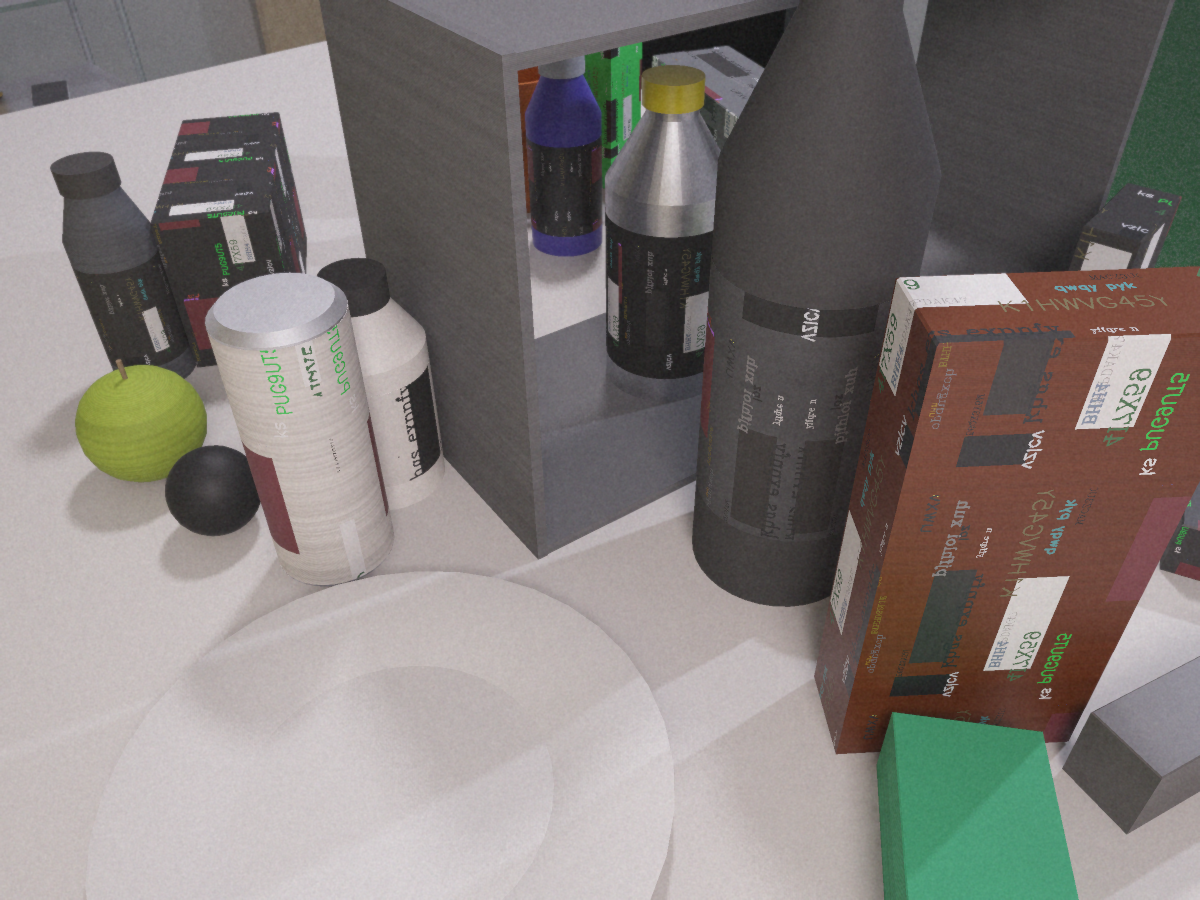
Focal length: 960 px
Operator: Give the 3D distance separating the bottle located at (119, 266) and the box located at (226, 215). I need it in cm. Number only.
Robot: 6.1
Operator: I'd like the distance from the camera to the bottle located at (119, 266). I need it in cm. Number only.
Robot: 50.8
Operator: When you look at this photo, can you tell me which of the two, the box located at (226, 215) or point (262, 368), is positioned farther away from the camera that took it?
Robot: box located at (226, 215)
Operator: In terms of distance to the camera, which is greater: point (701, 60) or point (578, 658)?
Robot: point (701, 60)
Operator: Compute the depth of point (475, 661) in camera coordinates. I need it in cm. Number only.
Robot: 39.4
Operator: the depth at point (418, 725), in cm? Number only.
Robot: 37.3
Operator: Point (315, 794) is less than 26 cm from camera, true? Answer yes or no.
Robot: No.
